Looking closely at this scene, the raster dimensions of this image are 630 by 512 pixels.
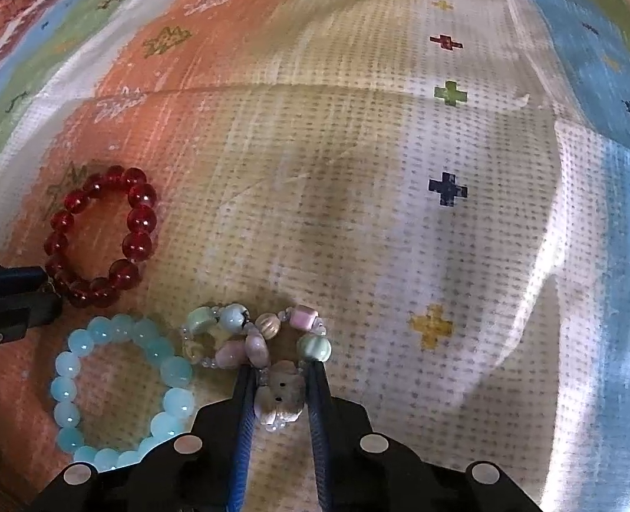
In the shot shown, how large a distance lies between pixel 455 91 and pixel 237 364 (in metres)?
0.17

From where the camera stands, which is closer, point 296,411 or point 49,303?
point 296,411

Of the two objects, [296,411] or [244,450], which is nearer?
[244,450]

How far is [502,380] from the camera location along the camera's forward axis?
11.1 centimetres

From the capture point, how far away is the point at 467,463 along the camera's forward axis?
0.324ft

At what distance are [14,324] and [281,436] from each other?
4.74 inches

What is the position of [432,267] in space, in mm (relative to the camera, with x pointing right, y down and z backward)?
(44, 4, -131)

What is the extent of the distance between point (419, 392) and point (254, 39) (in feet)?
0.72

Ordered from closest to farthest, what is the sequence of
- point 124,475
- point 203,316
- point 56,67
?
1. point 124,475
2. point 203,316
3. point 56,67

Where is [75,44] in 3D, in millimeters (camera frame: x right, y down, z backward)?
(-224, -215, -250)

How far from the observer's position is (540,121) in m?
0.15

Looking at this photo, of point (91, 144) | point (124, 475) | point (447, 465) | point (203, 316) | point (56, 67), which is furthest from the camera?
point (56, 67)

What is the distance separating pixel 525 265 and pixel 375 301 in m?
0.06

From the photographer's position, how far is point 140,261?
0.15m

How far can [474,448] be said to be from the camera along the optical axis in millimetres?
101

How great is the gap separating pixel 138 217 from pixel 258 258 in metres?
0.06

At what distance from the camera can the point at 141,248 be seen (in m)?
0.14

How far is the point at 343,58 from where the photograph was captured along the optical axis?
183mm

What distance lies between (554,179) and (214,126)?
16.6 cm

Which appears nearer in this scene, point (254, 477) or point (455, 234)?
point (254, 477)

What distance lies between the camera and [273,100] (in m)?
0.17

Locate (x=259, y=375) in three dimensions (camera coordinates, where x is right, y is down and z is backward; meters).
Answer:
(-0.018, 0.040, -0.115)

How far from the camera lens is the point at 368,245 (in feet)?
0.45
